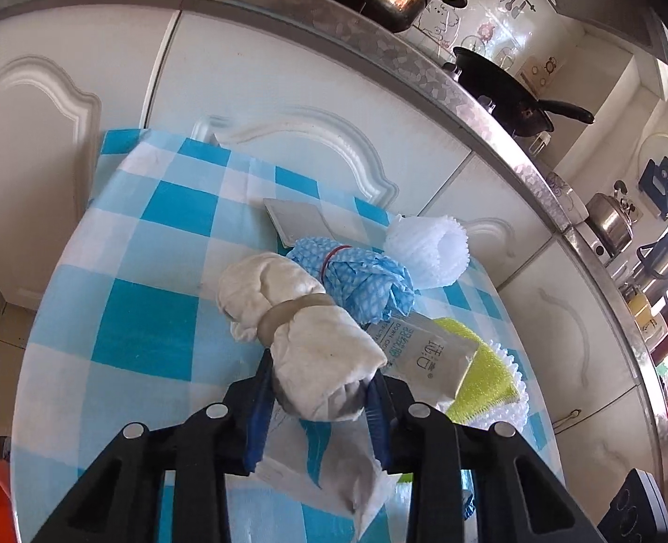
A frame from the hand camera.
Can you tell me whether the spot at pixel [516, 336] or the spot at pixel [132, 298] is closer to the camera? The spot at pixel [132, 298].
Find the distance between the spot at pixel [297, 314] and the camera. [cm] 11.4 centimetres.
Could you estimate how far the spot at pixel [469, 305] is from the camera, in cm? 37.7 centimetres.
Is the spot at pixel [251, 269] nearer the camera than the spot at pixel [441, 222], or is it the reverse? The spot at pixel [251, 269].
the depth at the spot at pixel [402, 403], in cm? 8.5 centimetres.
